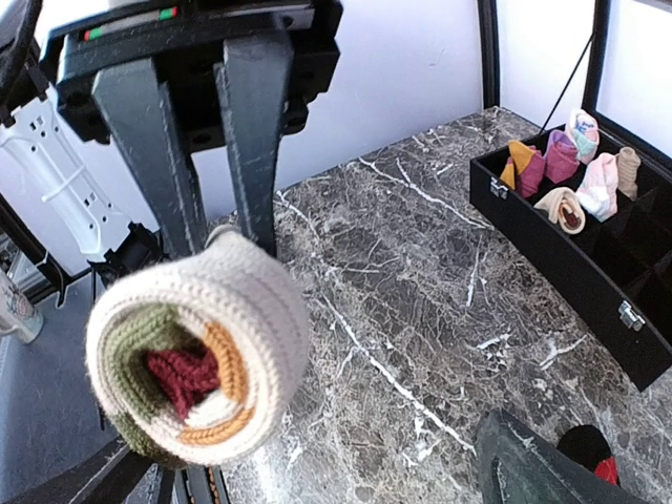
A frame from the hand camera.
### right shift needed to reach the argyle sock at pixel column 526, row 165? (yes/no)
Yes

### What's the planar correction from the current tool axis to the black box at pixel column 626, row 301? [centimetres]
28.0 centimetres right; 6.3 centimetres down

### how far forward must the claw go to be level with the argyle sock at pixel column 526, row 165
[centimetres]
Around 36.4 centimetres

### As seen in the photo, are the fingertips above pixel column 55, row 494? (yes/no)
Yes

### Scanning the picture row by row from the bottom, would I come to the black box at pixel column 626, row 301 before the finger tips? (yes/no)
No

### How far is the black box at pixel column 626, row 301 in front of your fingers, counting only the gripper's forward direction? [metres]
Around 0.148 metres

